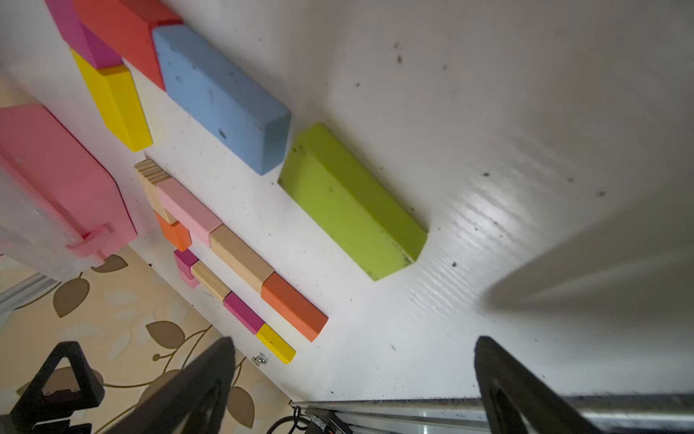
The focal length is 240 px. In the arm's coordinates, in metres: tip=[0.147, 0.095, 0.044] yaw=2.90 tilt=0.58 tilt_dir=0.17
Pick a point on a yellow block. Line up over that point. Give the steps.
Yellow block: pixel (285, 353)
Where the gripper would land: (394, 275)
Offset right in the image ≈ -0.116 m
Offset up in the image ≈ -0.218 m
Image right, in the arm's axes = (cos(yaw), sin(yaw)) = (cos(2.90), sin(2.90)) = (-0.971, 0.239)
Image up, in the arm's axes = (-sin(yaw), cos(yaw)) = (-0.239, -0.971)
Move = offset right × image right + offset up × image up = -0.116 × (-0.971, 0.239) + (-0.218) × (-0.239, -0.971) = (0.165, 0.184) m
Target = tip + move = (0.147, 0.095) + (0.165, 0.184) = (0.312, 0.279) m
Length of the move = √(0.165² + 0.184²) = 0.247 m
Lined up to begin with (within 0.02 m)? 0.247 ≥ 0.02, so no
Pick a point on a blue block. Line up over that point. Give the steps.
Blue block: pixel (210, 88)
Where the gripper would land: (394, 275)
Offset right in the image ≈ -0.081 m
Offset up in the image ≈ 0.074 m
Image right, in the arm's axes = (cos(yaw), sin(yaw)) = (cos(2.90), sin(2.90)) = (-0.971, 0.239)
Image up, in the arm's axes = (-sin(yaw), cos(yaw)) = (-0.239, -0.971)
Move = offset right × image right + offset up × image up = -0.081 × (-0.971, 0.239) + 0.074 × (-0.239, -0.971) = (0.061, -0.091) m
Target = tip + move = (0.147, 0.095) + (0.061, -0.091) = (0.208, 0.004) m
Length of the move = √(0.061² + (-0.091)²) = 0.110 m
Lined up to begin with (within 0.02 m)? 0.110 ≥ 0.02, so no
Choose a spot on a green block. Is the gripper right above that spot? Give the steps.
Green block: pixel (331, 186)
Where the gripper would land: (394, 275)
Offset right in the image ≈ -0.025 m
Offset up in the image ≈ 0.048 m
Image right, in the arm's axes = (cos(yaw), sin(yaw)) = (cos(2.90), sin(2.90)) = (-0.971, 0.239)
Image up, in the arm's axes = (-sin(yaw), cos(yaw)) = (-0.239, -0.971)
Move = offset right × image right + offset up × image up = -0.025 × (-0.971, 0.239) + 0.048 × (-0.239, -0.971) = (0.013, -0.053) m
Target = tip + move = (0.147, 0.095) + (0.013, -0.053) = (0.160, 0.042) m
Length of the move = √(0.013² + (-0.053)²) = 0.055 m
Lined up (within 0.02 m)? 0.055 ≥ 0.02, so no
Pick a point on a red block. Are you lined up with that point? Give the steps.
Red block: pixel (121, 21)
Where the gripper would land: (394, 275)
Offset right in the image ≈ -0.132 m
Offset up in the image ≈ 0.092 m
Image right, in the arm's axes = (cos(yaw), sin(yaw)) = (cos(2.90), sin(2.90)) = (-0.971, 0.239)
Image up, in the arm's axes = (-sin(yaw), cos(yaw)) = (-0.239, -0.971)
Move = offset right × image right + offset up × image up = -0.132 × (-0.971, 0.239) + 0.092 × (-0.239, -0.971) = (0.106, -0.121) m
Target = tip + move = (0.147, 0.095) + (0.106, -0.121) = (0.253, -0.026) m
Length of the move = √(0.106² + (-0.121)²) = 0.161 m
Lined up (within 0.02 m)? 0.161 ≥ 0.02, so no
